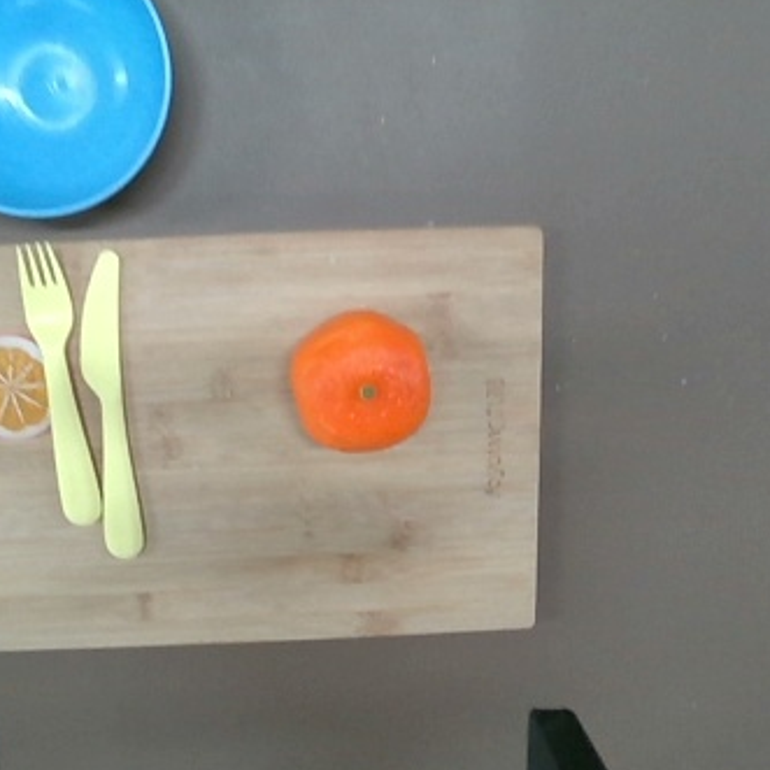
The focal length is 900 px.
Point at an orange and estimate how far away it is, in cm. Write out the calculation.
Location: (364, 385)
Endpoints: (360, 310), (360, 450)
Size in pixels = 450 − 310 = 140 px
True size ≈ 7.1 cm
Depth = focal length × true size / size in pixels = 900 × 7.1 / 140 = 45.6 cm
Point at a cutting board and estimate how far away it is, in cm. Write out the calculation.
Location: (284, 536)
Endpoints: (247, 237), (262, 639)
Size in pixels = √((262 − 247)² + (639 − 237)²) = 402 px
True size ≈ 23.5 cm
Depth = focal length × true size / size in pixels = 900 × 23.5 / 402 = 52.6 cm
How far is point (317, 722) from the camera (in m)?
0.563
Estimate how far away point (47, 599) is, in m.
0.526
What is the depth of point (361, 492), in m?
0.519
